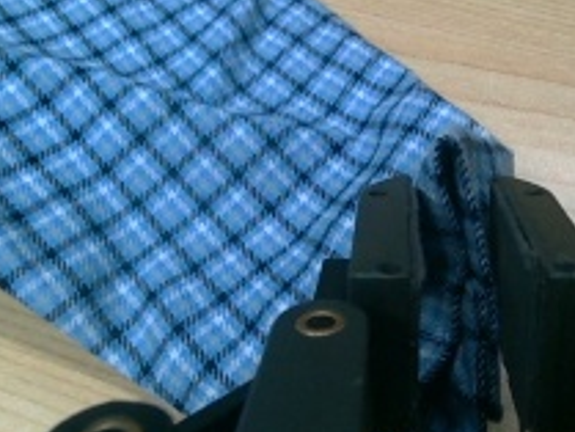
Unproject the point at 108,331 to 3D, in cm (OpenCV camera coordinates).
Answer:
(-3.4, 2.2, 12.5)

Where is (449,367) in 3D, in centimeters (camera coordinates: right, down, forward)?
(2.8, 2.6, 10.0)

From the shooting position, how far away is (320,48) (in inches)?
6.44

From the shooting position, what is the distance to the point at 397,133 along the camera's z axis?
5.26 inches

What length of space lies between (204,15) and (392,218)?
10.7 centimetres

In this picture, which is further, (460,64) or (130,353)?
(460,64)

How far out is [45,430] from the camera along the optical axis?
0.452ft

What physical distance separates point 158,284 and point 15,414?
0.041m

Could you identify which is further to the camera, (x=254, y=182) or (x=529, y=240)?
(x=254, y=182)

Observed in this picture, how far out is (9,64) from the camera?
0.535ft

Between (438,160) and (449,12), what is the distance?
0.224ft

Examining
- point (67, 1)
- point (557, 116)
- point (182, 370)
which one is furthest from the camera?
point (67, 1)

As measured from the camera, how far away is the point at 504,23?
160 millimetres

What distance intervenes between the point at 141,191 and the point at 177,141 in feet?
0.047

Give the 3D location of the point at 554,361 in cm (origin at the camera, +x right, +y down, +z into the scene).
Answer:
(3.3, 1.9, 7.2)

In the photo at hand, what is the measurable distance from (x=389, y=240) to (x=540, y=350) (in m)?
0.025

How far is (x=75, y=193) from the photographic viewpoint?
0.148 metres

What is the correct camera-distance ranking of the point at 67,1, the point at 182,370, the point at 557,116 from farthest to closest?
the point at 67,1 → the point at 557,116 → the point at 182,370

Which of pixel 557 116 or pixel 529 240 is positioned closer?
pixel 529 240

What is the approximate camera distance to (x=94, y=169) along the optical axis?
0.151m

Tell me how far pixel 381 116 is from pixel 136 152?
5.9 cm

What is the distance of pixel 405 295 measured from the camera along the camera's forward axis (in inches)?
2.94

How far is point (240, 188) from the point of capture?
14.1cm
